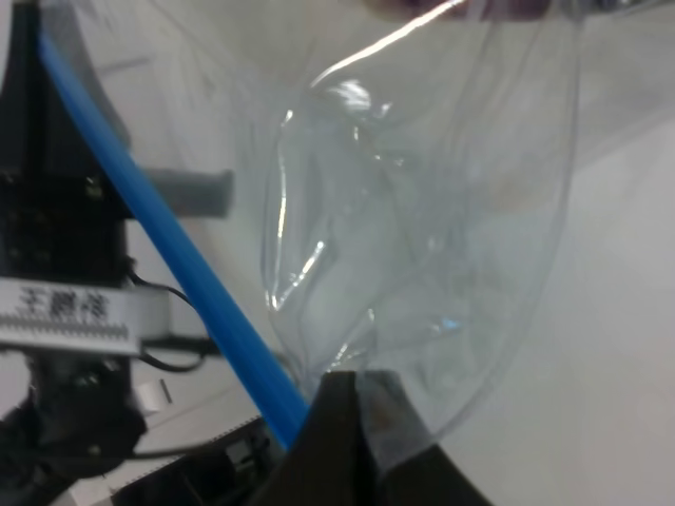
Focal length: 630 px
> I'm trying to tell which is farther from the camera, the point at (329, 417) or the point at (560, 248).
the point at (560, 248)
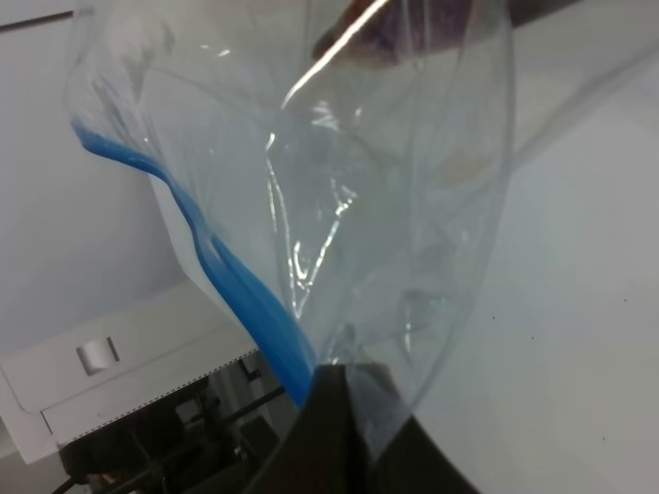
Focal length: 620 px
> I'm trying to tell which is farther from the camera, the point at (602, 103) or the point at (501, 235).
the point at (501, 235)
